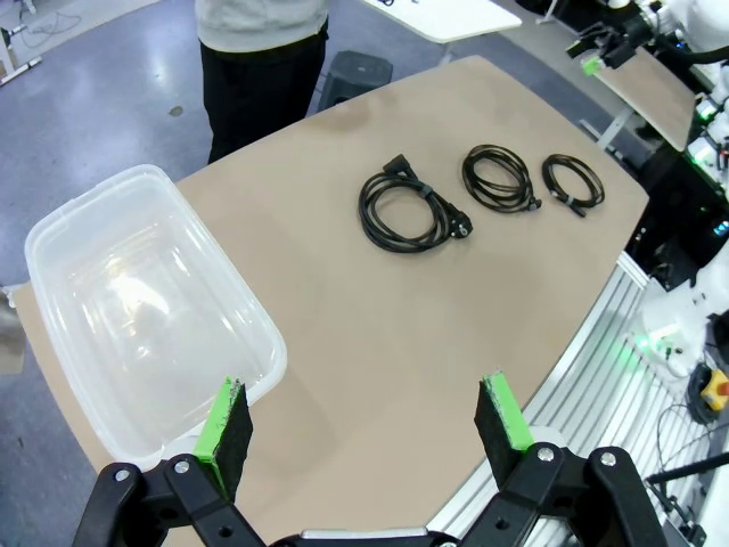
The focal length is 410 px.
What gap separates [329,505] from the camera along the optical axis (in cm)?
42.8

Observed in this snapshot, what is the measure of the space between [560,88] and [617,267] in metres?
2.300

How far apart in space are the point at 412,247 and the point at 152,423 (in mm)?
432

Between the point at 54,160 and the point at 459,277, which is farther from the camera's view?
the point at 54,160

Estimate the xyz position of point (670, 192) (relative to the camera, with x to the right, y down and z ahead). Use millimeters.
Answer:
(1406, -409, 1490)

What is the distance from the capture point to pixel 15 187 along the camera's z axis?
149.9cm

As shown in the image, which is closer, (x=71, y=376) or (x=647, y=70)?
(x=71, y=376)

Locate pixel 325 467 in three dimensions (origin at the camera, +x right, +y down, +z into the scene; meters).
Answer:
(-0.044, 0.218, 0.449)

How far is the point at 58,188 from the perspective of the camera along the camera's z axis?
5.084 ft

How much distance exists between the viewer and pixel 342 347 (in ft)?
1.728

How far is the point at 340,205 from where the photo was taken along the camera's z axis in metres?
0.636

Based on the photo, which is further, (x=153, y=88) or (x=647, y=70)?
(x=153, y=88)

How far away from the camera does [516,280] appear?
2.084 ft

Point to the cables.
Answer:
(425, 194)

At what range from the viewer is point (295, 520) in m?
0.412

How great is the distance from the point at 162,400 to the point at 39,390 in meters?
1.212

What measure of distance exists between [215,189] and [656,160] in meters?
2.282

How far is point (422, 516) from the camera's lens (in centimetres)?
43.9
